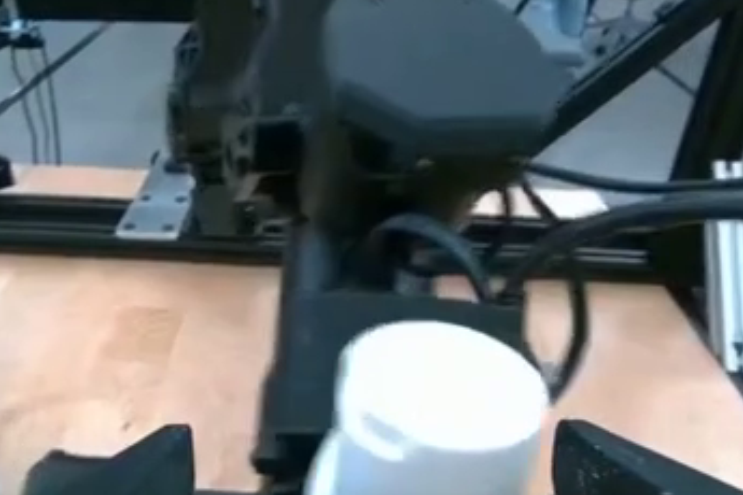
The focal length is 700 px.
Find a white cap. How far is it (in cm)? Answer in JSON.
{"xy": [440, 390], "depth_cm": 9.2}
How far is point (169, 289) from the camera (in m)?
0.528
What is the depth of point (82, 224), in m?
0.580
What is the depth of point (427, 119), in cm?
16.5
